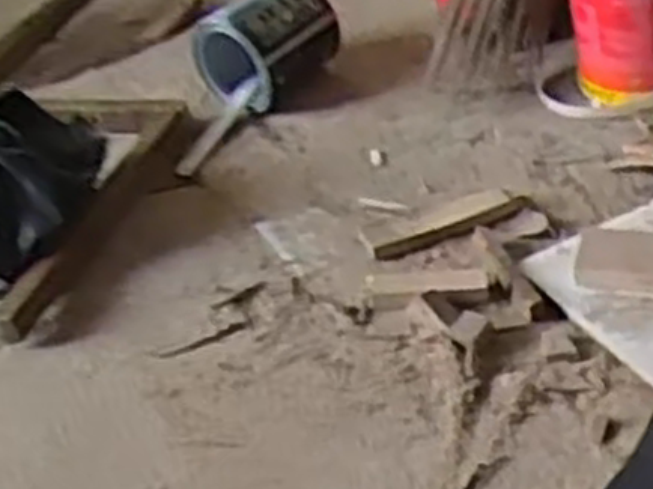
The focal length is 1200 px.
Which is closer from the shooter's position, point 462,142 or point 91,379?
point 91,379

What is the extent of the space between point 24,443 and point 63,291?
0.18 metres

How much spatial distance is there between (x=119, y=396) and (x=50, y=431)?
60 mm

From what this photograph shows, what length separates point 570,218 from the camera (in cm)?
111.2

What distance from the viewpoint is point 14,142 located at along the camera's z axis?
1.13 m

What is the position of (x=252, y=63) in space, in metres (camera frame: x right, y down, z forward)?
(-0.076, -0.189, 1.311)

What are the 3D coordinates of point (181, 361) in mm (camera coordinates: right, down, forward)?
(-121, 99, 1032)

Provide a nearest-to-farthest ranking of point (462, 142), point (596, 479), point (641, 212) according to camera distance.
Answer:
point (596, 479) < point (641, 212) < point (462, 142)

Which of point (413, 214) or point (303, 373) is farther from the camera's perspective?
point (413, 214)

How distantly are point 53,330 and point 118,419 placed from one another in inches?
5.89

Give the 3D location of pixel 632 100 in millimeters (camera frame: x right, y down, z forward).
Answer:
(316, -150, 1229)

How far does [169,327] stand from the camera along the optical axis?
106.5cm

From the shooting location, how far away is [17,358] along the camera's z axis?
1.07 metres

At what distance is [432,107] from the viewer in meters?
1.29

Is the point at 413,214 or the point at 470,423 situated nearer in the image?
the point at 470,423

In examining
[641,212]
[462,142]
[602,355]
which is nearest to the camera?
[602,355]

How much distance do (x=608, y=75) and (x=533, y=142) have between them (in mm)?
118

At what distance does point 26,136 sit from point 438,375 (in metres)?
0.45

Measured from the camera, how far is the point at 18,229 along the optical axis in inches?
44.42

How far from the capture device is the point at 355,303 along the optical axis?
3.455ft

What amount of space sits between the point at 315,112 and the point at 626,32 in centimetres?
34.3

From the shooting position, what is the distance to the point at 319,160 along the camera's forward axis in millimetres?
1257

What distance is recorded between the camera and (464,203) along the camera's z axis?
3.696ft
